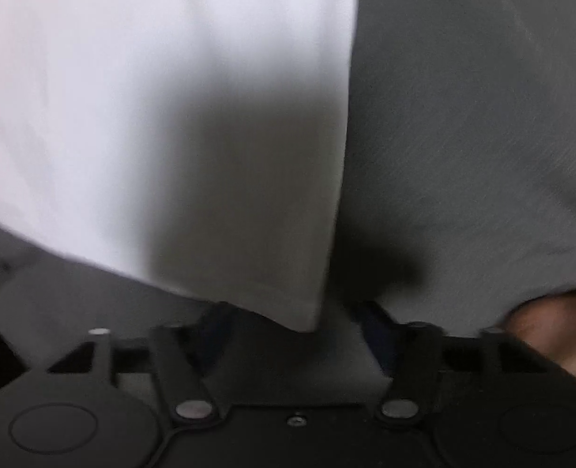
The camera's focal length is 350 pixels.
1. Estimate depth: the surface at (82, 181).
18.3 cm, roughly.
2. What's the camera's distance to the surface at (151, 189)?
It's 17.8 cm away.
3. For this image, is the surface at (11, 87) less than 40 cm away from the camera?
yes
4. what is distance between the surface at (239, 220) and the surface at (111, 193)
Close to 7.9 cm.
